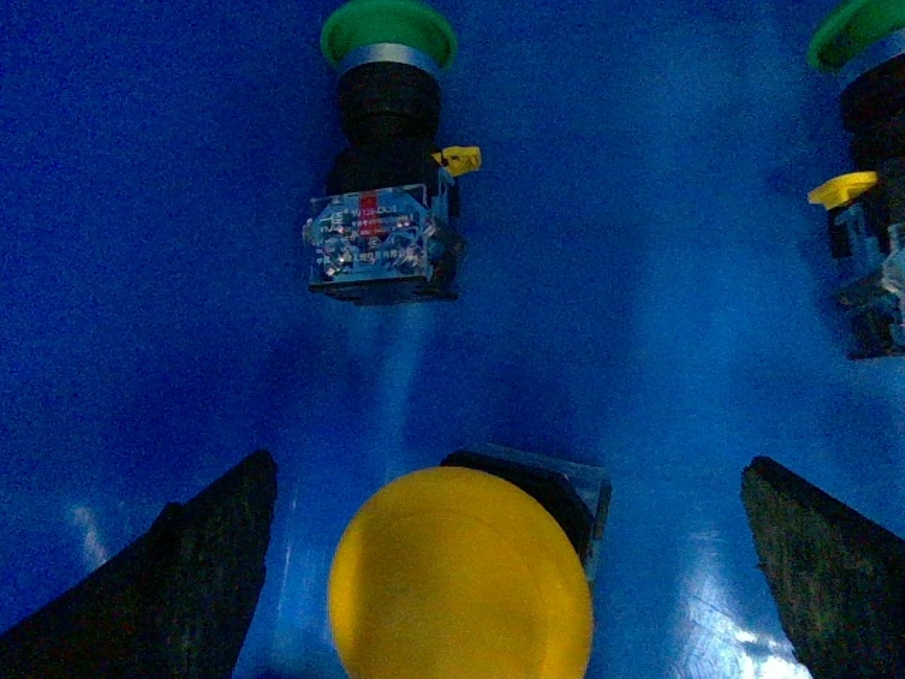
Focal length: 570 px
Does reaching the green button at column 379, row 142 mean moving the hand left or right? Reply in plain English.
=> For alignment with the green button at column 379, row 142, the direction of travel is left.
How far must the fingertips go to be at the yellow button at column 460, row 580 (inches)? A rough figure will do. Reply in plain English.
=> The gap between the jaw tips and the yellow button at column 460, row 580 is about 1 in.
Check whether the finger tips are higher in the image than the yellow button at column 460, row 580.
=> Yes.
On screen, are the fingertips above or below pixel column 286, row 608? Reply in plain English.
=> In the shot, the fingertips are above pixel column 286, row 608.
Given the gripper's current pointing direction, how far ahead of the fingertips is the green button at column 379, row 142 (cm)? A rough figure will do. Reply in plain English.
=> Along the tool axis, the green button at column 379, row 142 sits beyond the tool tip by 8 cm.
